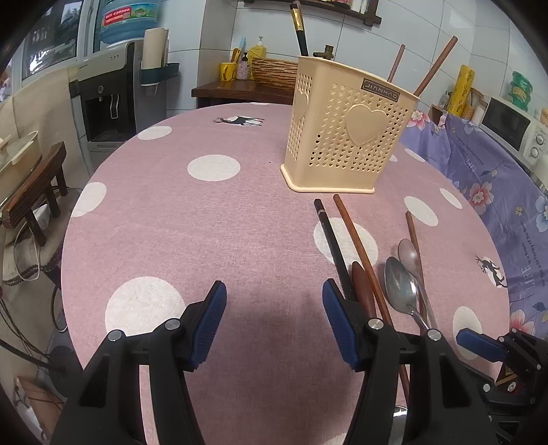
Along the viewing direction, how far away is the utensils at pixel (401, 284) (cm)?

16.0 cm.

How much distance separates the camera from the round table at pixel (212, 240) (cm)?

18.0 cm.

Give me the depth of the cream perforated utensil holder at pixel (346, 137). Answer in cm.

20.1 cm.

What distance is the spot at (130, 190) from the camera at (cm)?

20.8 cm.

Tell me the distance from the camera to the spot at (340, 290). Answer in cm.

16.5 cm.

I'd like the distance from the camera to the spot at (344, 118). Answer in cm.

18.2 cm.

